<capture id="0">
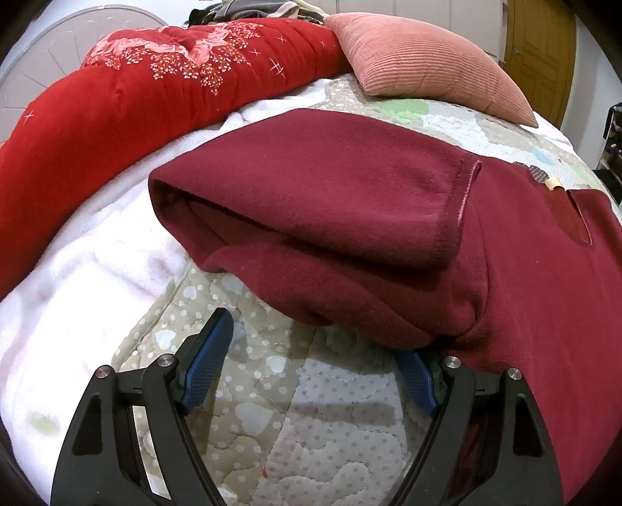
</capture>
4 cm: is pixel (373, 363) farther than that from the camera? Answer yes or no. Yes.
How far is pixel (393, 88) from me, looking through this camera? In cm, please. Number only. 27.1
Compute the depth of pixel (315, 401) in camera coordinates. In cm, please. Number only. 8.9
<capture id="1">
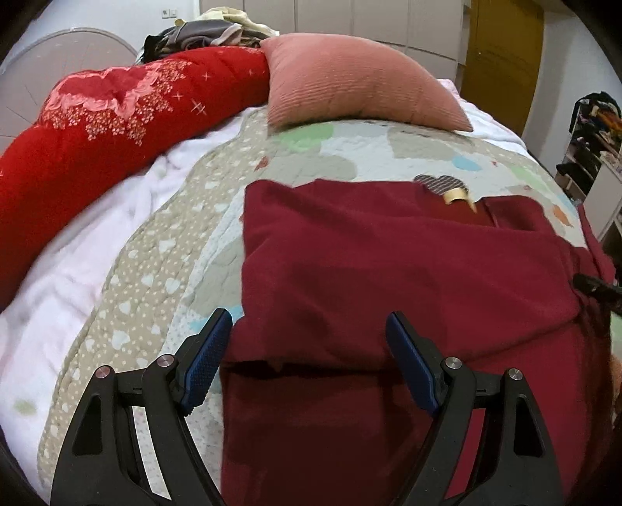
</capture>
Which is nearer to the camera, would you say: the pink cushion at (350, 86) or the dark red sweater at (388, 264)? dark red sweater
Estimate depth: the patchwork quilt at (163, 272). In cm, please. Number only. 18.1
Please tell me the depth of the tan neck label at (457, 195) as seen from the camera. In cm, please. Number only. 21.4
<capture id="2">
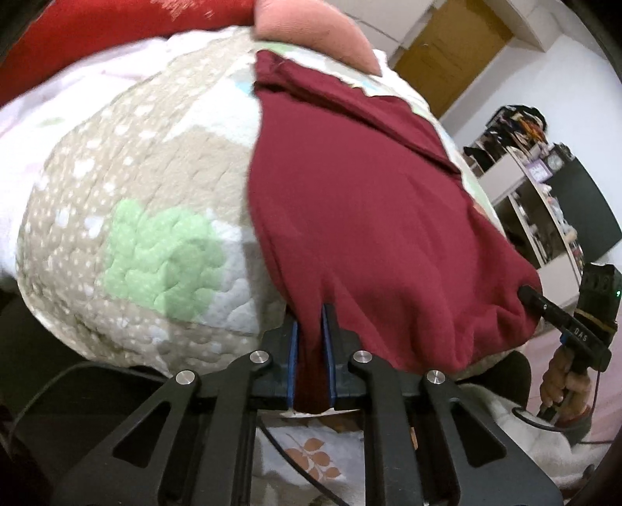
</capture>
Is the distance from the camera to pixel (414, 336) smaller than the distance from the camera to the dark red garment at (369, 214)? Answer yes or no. Yes.
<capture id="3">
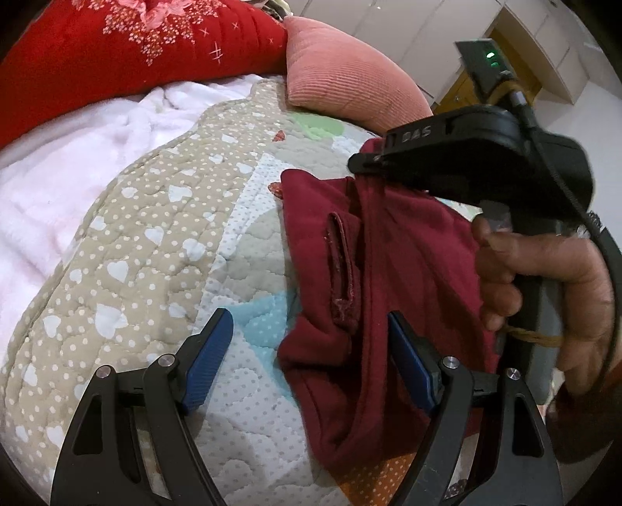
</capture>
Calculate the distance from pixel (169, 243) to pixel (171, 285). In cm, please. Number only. 2.8
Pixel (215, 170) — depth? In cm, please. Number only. 18.0
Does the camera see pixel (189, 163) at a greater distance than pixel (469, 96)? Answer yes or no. No.
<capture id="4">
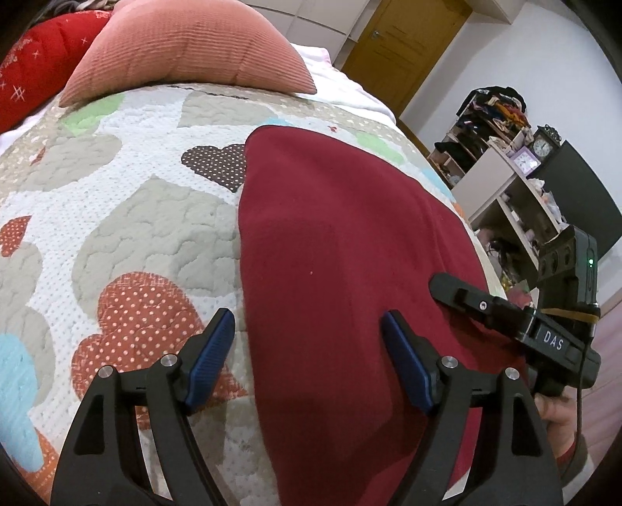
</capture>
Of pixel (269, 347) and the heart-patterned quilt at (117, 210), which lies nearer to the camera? pixel (269, 347)
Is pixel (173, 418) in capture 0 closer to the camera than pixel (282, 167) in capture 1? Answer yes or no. Yes.
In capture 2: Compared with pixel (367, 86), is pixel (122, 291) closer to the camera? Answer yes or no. Yes.
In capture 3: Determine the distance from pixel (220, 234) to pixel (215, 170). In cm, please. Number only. 6.9
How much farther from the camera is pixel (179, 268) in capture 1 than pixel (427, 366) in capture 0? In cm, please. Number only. 11.2
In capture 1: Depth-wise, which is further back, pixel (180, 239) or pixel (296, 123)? pixel (296, 123)
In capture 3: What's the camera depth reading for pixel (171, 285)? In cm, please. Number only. 11.3
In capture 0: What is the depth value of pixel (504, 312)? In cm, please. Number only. 8.0
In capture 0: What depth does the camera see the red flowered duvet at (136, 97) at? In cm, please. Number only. 16.7
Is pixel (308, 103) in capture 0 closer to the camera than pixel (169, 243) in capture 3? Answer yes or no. No.
